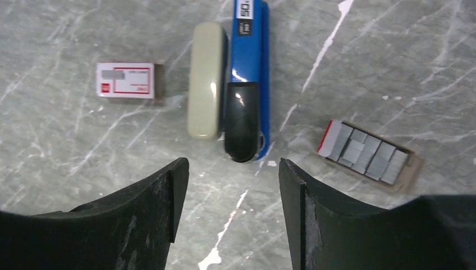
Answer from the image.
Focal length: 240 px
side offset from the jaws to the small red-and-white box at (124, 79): 11.8 centimetres left
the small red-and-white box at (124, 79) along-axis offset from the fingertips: 12.5 centimetres
